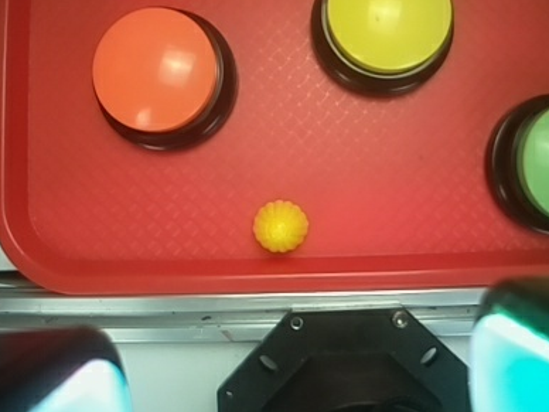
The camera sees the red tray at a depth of 283mm.
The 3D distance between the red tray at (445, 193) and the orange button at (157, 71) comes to 180mm.
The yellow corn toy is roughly 31mm across.
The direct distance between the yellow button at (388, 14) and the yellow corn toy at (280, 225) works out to 129mm.
